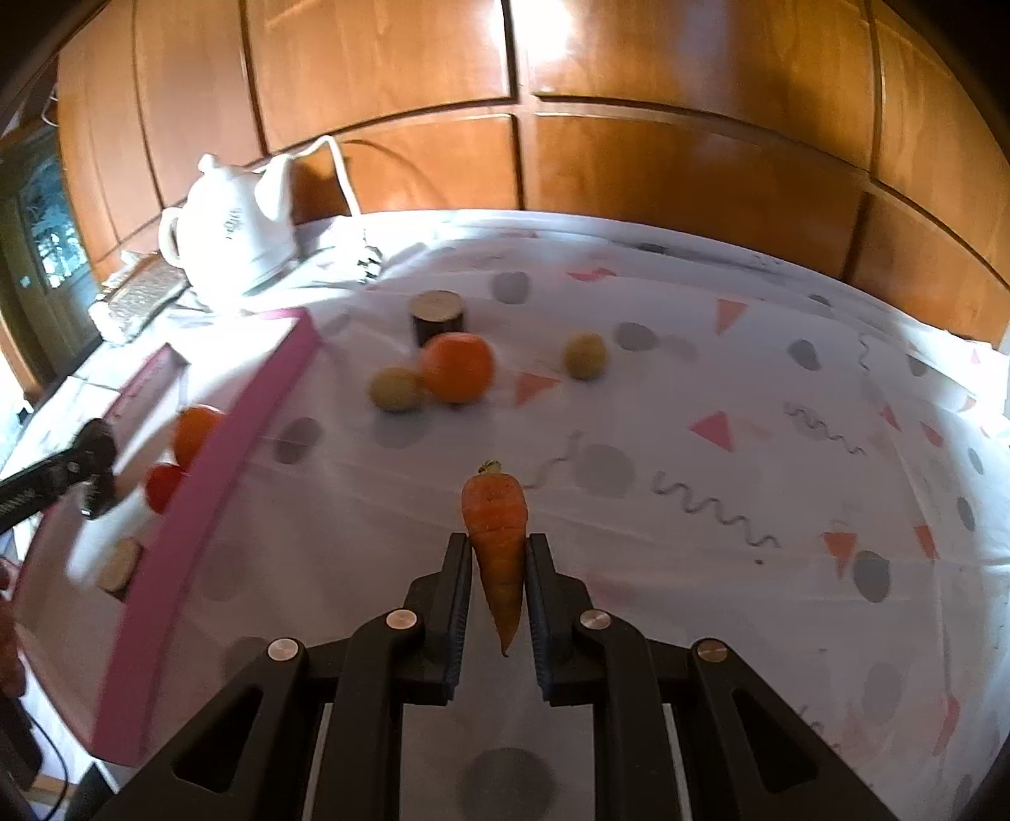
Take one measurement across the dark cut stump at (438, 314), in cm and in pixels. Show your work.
Real size ≈ 3.4 cm
Edge pixels: (411, 322), (464, 308)
Size in the image = √((464 − 411)² + (322 − 308)²) = 55 px
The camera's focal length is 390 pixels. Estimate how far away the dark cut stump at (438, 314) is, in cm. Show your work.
Distance from the camera = focal length × real size / size in the image = 390 × 3.4 / 55 = 24.1 cm
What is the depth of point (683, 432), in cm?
18.5
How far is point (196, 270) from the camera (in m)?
0.325
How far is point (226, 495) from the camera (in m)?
0.167
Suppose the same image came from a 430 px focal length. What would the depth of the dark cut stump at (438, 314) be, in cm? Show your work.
Distance from the camera = focal length × real size / size in the image = 430 × 3.4 / 55 = 26.6 cm
